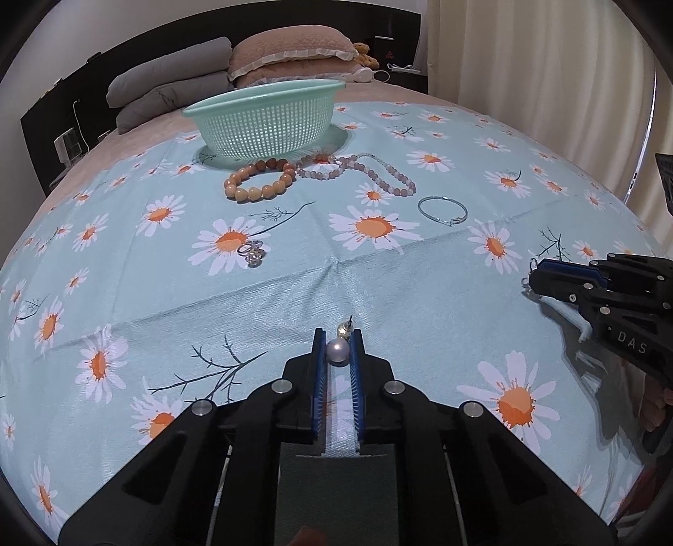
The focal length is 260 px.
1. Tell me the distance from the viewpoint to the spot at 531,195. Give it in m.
about 0.233 m
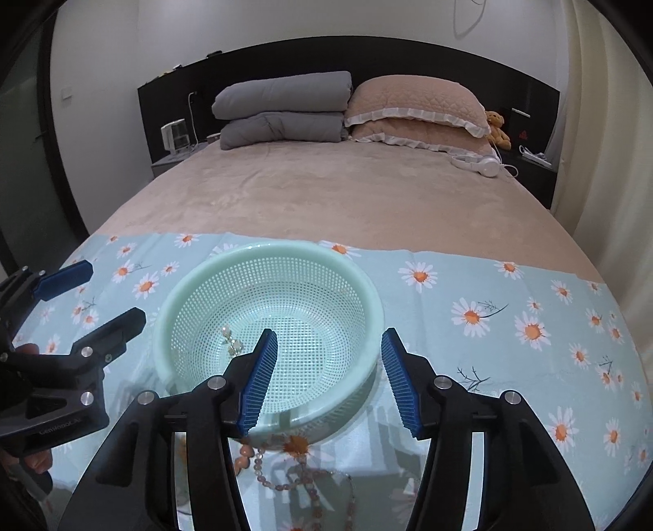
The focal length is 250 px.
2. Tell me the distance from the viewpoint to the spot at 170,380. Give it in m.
about 0.152 m
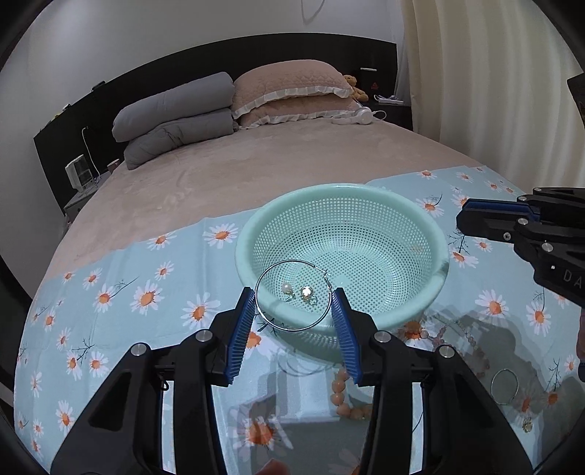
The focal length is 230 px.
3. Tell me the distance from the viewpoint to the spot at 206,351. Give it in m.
about 0.069 m
